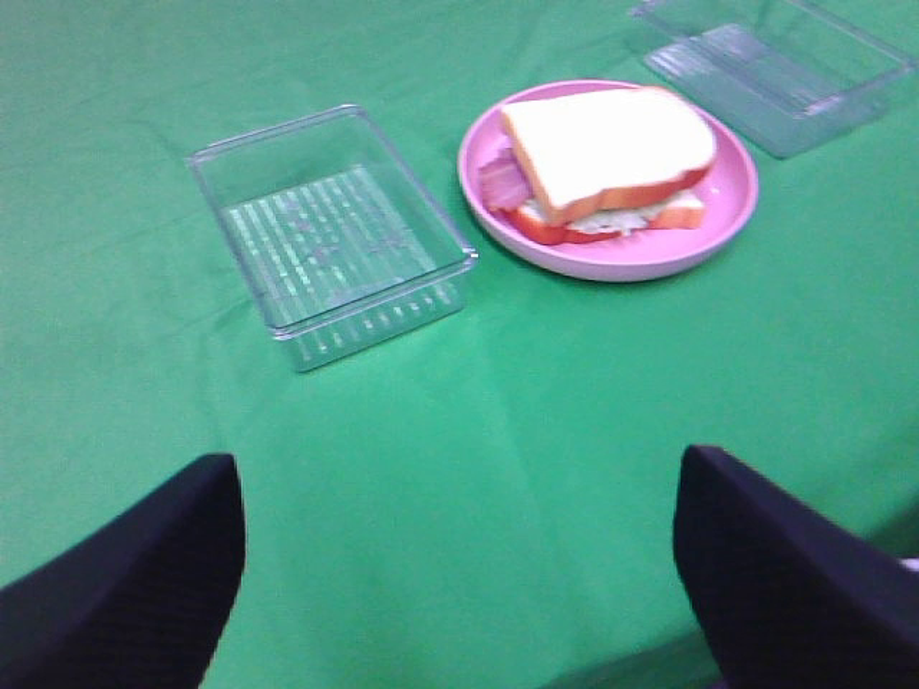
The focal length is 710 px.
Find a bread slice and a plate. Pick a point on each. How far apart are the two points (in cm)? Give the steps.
Bread slice: at (595, 151), depth ~ 49.3 cm
Plate: at (649, 254), depth ~ 49.1 cm
Difference in the image plane ~ 8.1 cm
Depth difference = 49.3 - 49.1 = 0.2 cm
Total distance = sqrt(difference in the image plane**2 + depth difference**2) = sqrt(8.1**2 + 0.2**2) = 8.1 cm
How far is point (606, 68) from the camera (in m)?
0.66
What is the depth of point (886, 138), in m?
0.58
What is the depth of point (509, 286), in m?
0.48
